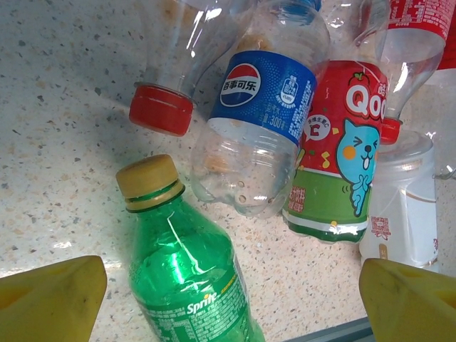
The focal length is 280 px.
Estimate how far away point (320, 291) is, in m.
0.28
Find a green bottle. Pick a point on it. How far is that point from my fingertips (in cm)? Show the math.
Where the fingertips would meet: pixel (231, 272), depth ~ 9.3 cm
Green bottle: pixel (187, 278), depth ~ 13.3 cm
Forward = object depth - fingertip depth = 13.3 - 9.3 = 4.0 cm
Right of the fingertips ~ -2.1 cm
Down from the fingertips ~ 1.8 cm
Straight-line distance = sqrt(forward**2 + right**2 + down**2) = sqrt(4.0**2 + (-2.1)**2 + 1.8**2) = 4.9 cm
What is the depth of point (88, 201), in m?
0.16
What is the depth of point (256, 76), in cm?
14.9
